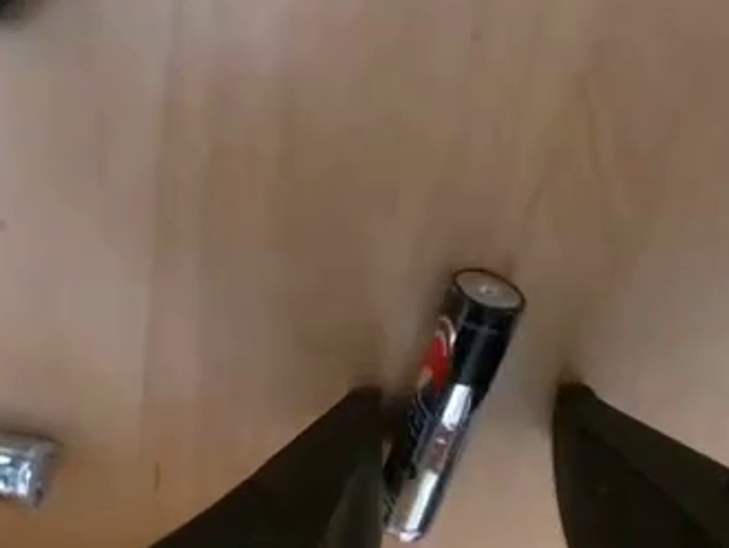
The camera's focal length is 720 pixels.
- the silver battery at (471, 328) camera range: 88 millimeters
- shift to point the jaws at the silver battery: Left 2 millimeters, then up 22 millimeters
